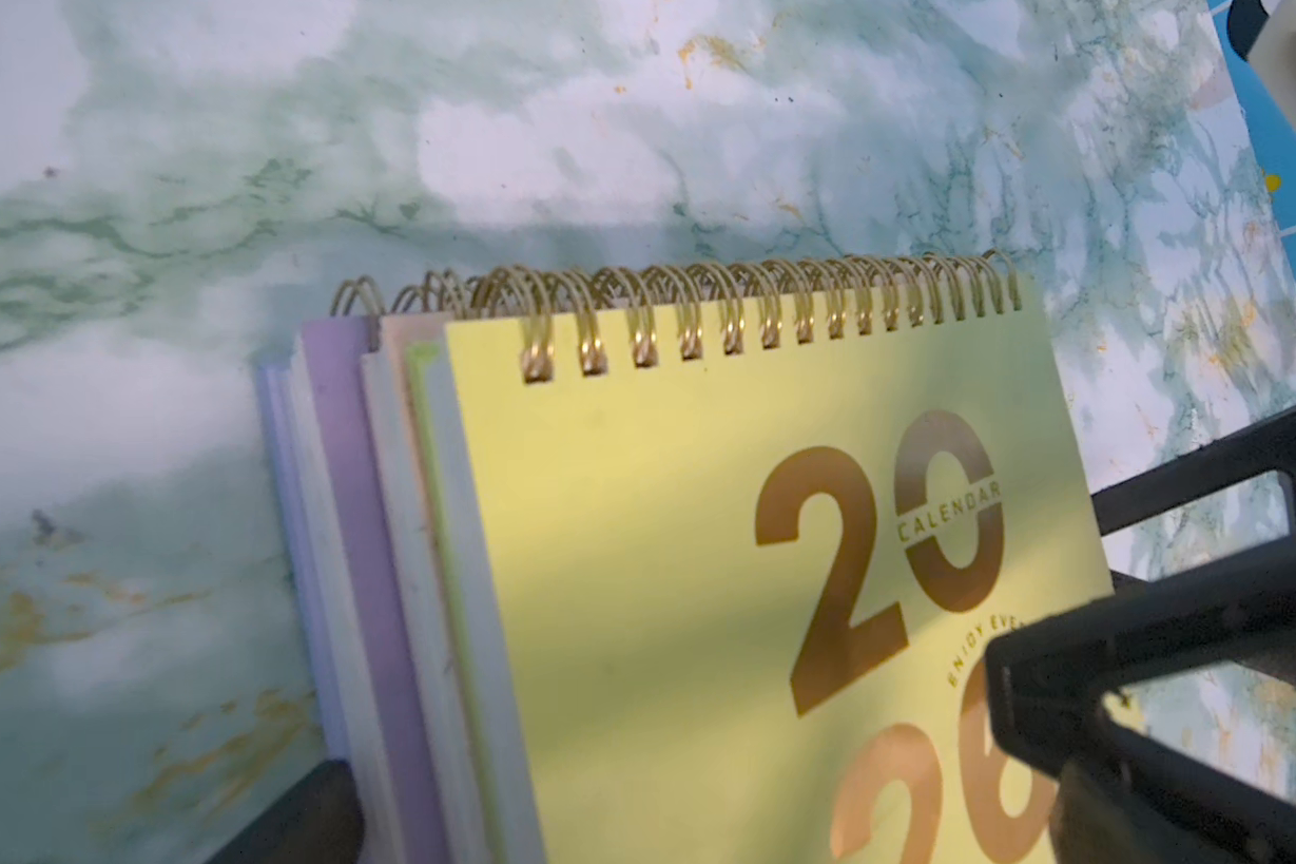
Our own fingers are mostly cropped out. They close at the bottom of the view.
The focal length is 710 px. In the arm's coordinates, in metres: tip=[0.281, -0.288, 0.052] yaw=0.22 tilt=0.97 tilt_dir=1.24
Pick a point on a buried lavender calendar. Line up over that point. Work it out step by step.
Buried lavender calendar: pixel (365, 570)
Where the gripper would land: (690, 795)
Gap right in the picture ≈ -0.040 m
Gap up in the picture ≈ 0.028 m
Picture right, in the arm's axes = (cos(yaw), sin(yaw)) = (cos(0.22), sin(0.22)) = (0.976, 0.218)
Picture up, in the arm's axes = (-sin(yaw), cos(yaw)) = (-0.218, 0.976)
Move = gap right · picture right + gap up · picture up = -0.040 · (0.976, 0.218) + 0.028 · (-0.218, 0.976) = (-0.045, 0.019) m
Target = tip + move = (0.281, -0.288) + (-0.045, 0.019) = (0.236, -0.269) m
Distance to move = √((-0.045)² + 0.019²) = 0.049 m
Lined up to begin with (within 0.02 m)? 0.049 ≥ 0.02, so no
